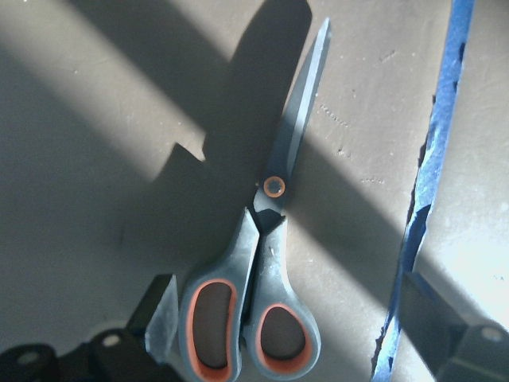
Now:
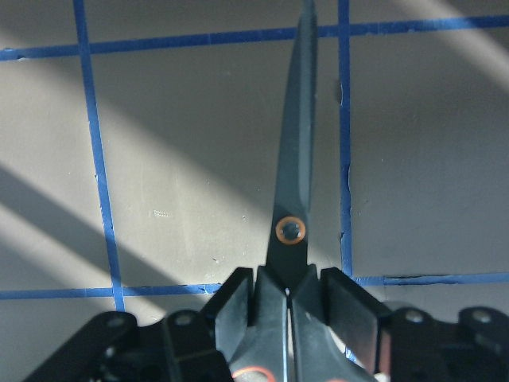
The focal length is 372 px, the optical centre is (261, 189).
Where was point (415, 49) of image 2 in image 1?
out of view
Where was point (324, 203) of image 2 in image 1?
out of view
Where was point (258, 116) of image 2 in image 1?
out of view
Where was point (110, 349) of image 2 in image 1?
on the gripper
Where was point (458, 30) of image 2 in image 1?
out of view
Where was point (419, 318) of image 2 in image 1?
on the gripper
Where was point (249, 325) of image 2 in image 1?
moved
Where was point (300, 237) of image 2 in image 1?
moved
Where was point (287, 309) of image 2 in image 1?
moved
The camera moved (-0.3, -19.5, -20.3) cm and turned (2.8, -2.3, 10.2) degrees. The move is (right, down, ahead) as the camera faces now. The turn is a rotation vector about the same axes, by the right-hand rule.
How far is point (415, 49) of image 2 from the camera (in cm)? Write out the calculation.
Match in image 1: out of view, so can't triangulate
Depth ~ 32.9 cm
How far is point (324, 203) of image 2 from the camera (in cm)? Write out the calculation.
Match in image 1: out of view, so can't triangulate
Depth ~ 35.7 cm
